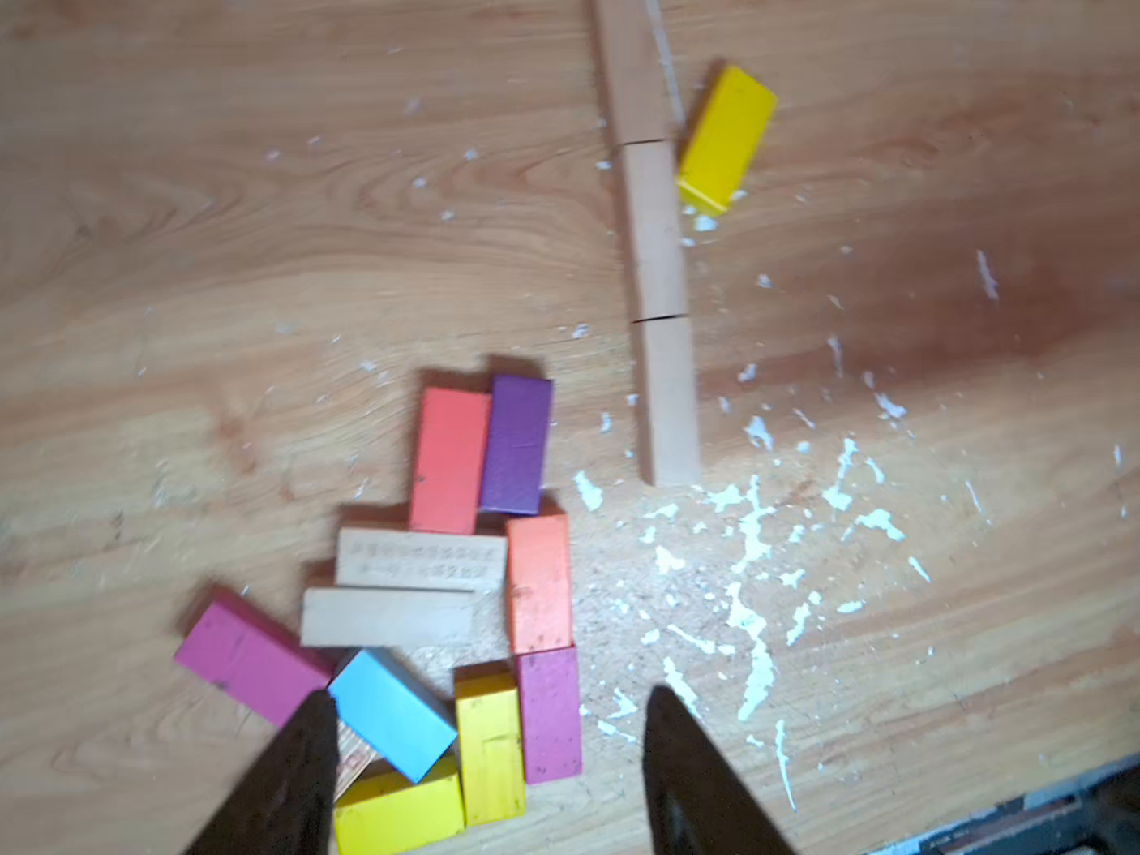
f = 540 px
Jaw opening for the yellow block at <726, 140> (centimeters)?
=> 3 cm
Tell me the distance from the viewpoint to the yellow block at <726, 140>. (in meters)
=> 0.26 m
